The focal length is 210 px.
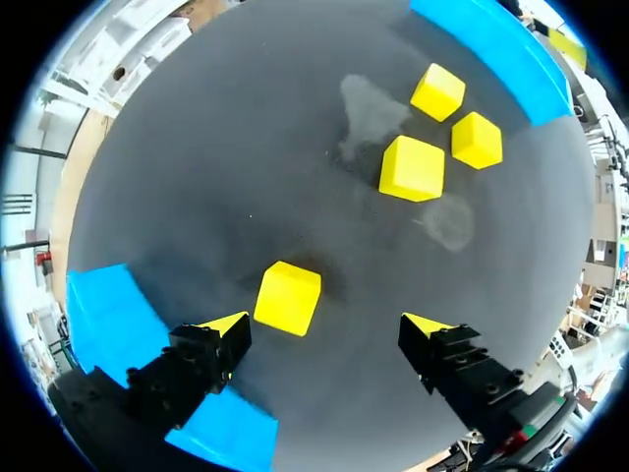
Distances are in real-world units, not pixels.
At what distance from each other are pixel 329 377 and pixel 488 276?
158 millimetres

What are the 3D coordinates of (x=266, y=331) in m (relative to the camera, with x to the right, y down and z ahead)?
(-0.041, 0.065, 0.134)

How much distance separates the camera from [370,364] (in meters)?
0.137

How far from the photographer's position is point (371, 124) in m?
0.127

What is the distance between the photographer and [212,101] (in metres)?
0.123

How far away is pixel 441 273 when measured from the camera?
5.29 inches

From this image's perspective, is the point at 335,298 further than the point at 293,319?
Yes

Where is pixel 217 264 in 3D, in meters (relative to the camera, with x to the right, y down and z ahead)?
(-0.074, 0.016, 0.131)

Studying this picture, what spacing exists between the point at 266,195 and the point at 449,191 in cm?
13.1

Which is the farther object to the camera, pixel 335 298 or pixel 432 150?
pixel 335 298

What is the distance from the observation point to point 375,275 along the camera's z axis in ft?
0.437

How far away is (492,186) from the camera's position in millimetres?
130

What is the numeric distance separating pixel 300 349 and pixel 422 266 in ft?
0.346

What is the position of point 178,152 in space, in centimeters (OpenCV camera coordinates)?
(-11.7, -7.0, 12.5)

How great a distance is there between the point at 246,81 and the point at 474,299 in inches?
10.30

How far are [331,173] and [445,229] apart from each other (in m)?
0.091

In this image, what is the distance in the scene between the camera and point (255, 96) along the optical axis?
0.406 feet

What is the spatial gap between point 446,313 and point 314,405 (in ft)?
0.447

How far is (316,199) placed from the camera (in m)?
0.130

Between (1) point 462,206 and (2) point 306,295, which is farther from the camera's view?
(1) point 462,206

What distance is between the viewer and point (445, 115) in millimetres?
115
